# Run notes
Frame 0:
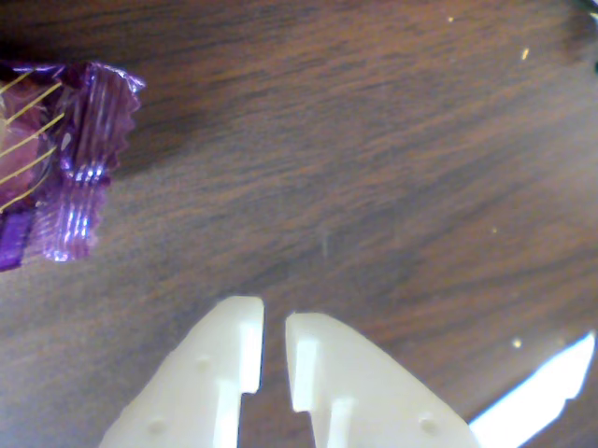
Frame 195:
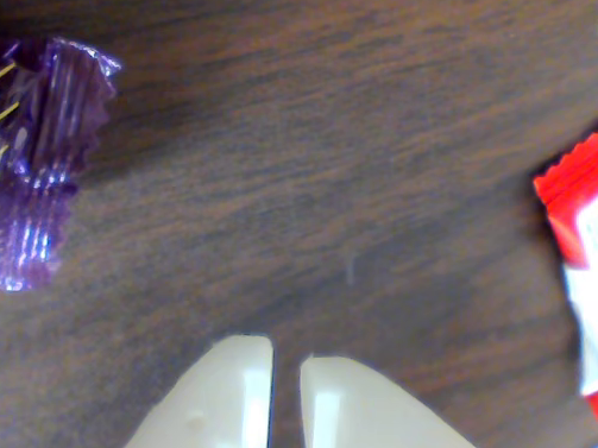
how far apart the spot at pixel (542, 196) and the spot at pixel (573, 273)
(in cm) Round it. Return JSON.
{"answer_cm": 6}
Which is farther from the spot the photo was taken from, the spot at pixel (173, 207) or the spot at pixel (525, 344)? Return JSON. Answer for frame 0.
{"answer": "spot at pixel (525, 344)"}
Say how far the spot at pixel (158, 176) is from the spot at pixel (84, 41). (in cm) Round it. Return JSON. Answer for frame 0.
{"answer_cm": 6}
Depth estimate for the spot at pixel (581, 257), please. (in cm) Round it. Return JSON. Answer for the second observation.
{"answer_cm": 26}
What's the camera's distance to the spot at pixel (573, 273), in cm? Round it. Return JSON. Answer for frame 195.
{"answer_cm": 26}
